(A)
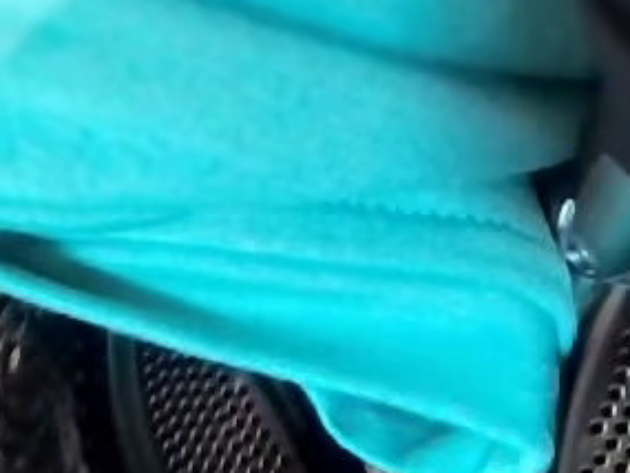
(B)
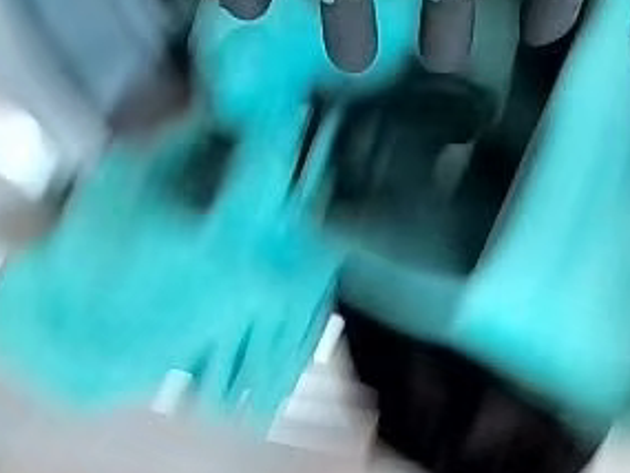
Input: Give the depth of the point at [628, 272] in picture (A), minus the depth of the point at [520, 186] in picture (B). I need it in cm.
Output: -9.7 cm
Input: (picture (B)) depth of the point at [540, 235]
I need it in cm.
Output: 19.6 cm
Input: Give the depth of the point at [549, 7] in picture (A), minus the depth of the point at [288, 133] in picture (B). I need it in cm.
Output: -13.0 cm
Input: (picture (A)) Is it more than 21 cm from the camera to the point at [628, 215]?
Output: No
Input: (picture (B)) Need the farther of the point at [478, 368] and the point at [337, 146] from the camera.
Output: The point at [478, 368]
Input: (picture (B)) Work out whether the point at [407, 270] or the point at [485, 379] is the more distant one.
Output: The point at [485, 379]
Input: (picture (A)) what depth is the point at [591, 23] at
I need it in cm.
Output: 7.6 cm
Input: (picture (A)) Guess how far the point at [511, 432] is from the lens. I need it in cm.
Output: 9.7 cm
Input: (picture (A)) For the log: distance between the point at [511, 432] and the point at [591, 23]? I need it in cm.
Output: 5.7 cm
